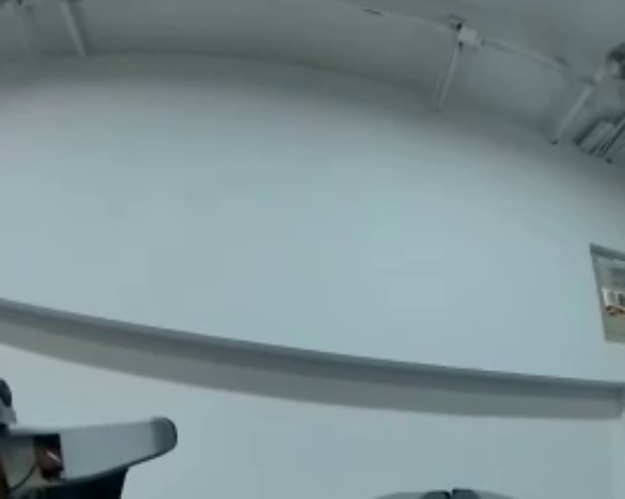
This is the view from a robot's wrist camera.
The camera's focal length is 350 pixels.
Pixel (567, 355) and pixel (339, 187) differ in depth, and the closer of them is pixel (567, 355).
Between pixel (341, 348) and pixel (339, 187), the distance is 71 centimetres.
The distance of pixel (367, 413) from pixel (567, 355) is about 85 centimetres.
The depth of pixel (455, 441) is 110 centimetres.
In camera coordinates, pixel (507, 318) has a depth of 121 centimetres.
Judging by eye, pixel (341, 348) is 118 centimetres from the camera.
